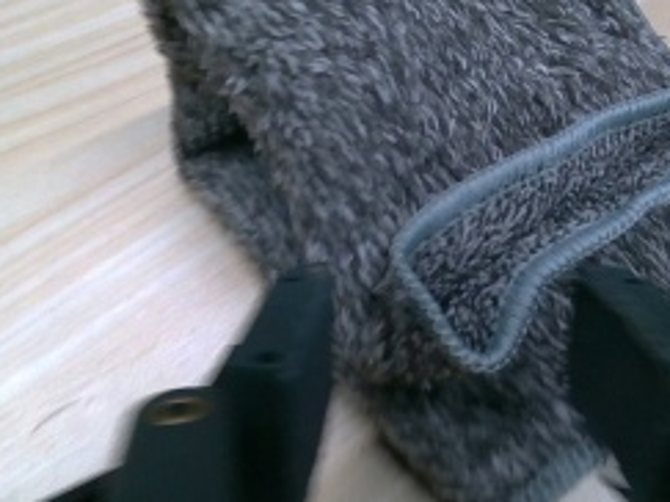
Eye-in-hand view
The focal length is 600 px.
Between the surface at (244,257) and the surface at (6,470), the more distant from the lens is the surface at (244,257).
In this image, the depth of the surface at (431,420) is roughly 12.3 centimetres.
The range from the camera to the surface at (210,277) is 14.7 centimetres.
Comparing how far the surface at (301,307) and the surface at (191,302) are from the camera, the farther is the surface at (191,302).
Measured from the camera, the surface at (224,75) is 13.7 centimetres away.
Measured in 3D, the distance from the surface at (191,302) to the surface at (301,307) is 6.3 centimetres.
